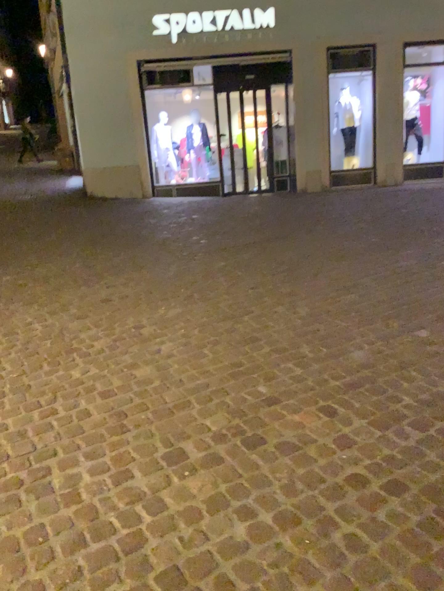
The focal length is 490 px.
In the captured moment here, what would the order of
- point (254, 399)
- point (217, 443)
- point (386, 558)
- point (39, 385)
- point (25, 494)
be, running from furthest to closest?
1. point (39, 385)
2. point (254, 399)
3. point (217, 443)
4. point (25, 494)
5. point (386, 558)

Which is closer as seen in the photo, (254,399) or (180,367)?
(254,399)

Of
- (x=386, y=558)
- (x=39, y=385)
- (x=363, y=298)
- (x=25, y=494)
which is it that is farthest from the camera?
(x=363, y=298)

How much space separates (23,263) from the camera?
4.98 meters

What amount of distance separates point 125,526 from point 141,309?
2.10m

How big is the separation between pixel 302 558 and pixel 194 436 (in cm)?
76

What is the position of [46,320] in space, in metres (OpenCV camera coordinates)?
(-1.26, 0.23, 3.54)

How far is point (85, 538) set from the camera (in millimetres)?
1655

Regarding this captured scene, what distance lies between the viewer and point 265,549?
158cm

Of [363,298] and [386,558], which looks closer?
[386,558]

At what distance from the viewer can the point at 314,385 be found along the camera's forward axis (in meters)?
2.58

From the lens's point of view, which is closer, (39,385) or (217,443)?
(217,443)

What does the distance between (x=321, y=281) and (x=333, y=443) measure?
2.25 meters

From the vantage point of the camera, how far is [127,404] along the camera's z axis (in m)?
2.44

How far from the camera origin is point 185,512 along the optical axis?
175 cm

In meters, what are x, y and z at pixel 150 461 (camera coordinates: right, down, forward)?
(-0.29, 0.71, 2.02)

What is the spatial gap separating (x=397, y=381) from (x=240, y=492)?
1.18 meters

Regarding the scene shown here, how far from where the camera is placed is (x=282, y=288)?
4051mm

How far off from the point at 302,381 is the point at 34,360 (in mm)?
1597

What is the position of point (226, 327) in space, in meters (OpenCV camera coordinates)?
(0.04, 0.26, 3.30)

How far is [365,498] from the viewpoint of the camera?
5.90 feet

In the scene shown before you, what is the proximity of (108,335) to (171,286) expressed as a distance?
41.4 inches

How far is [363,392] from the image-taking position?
8.20 feet
